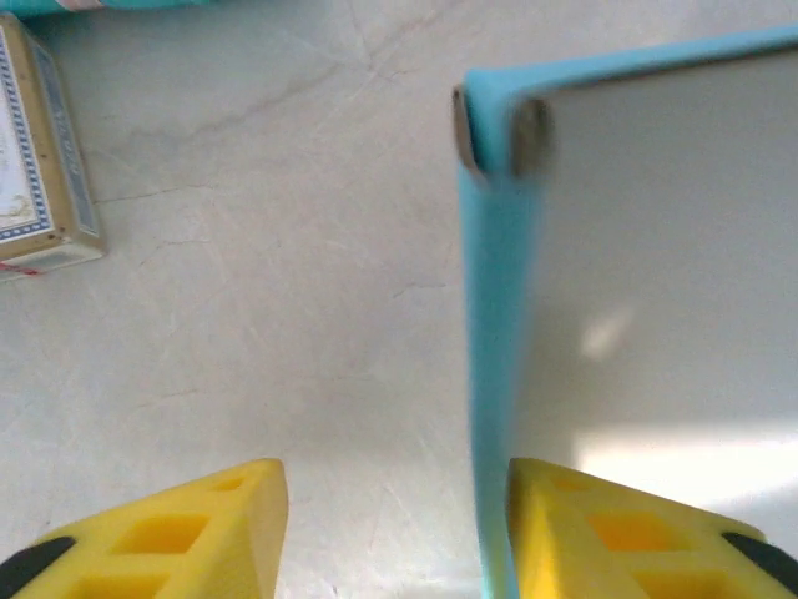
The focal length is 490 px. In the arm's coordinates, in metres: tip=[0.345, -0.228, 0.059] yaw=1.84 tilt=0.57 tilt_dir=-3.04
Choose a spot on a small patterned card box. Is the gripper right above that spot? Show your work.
Small patterned card box: at (38, 164)
Spot straight below the gripper: (377, 445)
Offset right in the image ≈ -0.084 m
Offset up in the image ≈ 0.072 m
Image right, in the arm's axes = (cos(yaw), sin(yaw)) = (cos(1.84), sin(1.84)) = (-0.266, 0.964)
Image up, in the arm's axes = (-sin(yaw), cos(yaw)) = (-0.964, -0.266)
Move = offset right × image right + offset up × image up = -0.084 × (-0.266, 0.964) + 0.072 × (-0.964, -0.266) = (-0.047, -0.100) m
Goal = tip + move = (0.345, -0.228) + (-0.047, -0.100) = (0.298, -0.328) m
Distance to move = √((-0.047)² + (-0.100)²) = 0.110 m
Lined up (within 0.02 m)? 0.110 ≥ 0.02, so no
